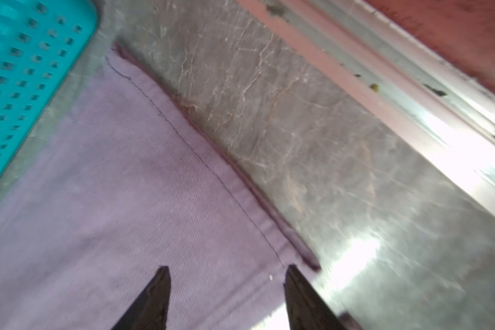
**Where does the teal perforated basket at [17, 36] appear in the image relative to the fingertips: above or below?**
Above.

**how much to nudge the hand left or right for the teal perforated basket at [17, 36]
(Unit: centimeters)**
Left 13.0cm.

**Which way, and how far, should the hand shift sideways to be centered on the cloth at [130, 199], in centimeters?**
Left 8.0cm.

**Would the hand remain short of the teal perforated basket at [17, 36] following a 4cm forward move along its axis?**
Yep.

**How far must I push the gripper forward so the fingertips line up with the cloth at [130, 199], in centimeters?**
7.6cm.

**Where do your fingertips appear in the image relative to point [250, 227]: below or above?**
Below.

